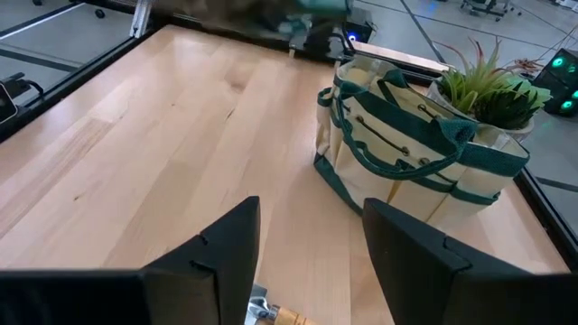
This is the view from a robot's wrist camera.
the surface at (298, 55) observed depth: 667 mm
distant one of the surface at (314, 60), the surface at (152, 153): the surface at (314, 60)
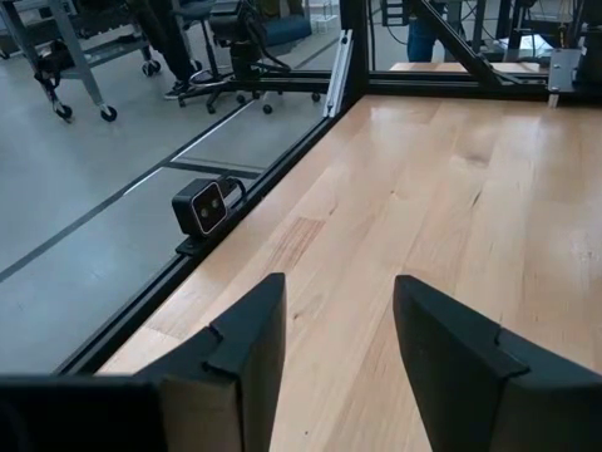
the surface at (163, 200) observed depth: 2087 mm
distant one of the surface at (572, 33), the surface at (468, 412): the surface at (572, 33)
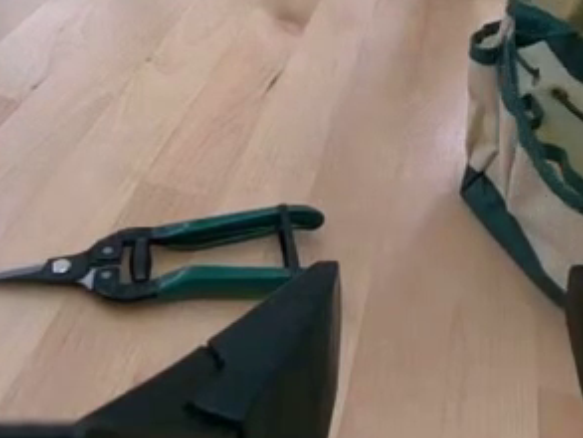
the surface at (66, 361) observed depth: 308 mm
distant one of the surface at (60, 94), the surface at (14, 411): the surface at (60, 94)
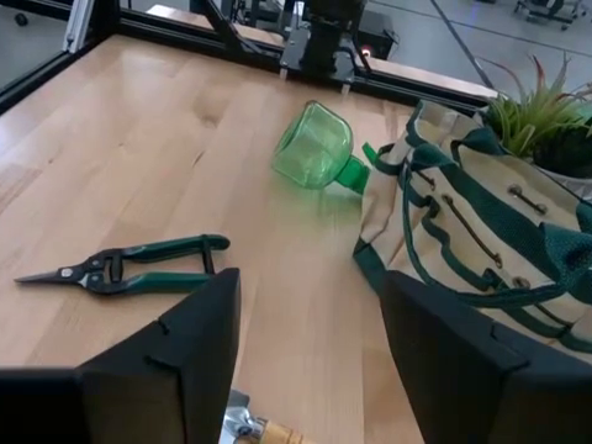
the surface at (205, 304) observed depth: 81 mm
distant one of the surface at (461, 59), the surface at (477, 170): the surface at (461, 59)
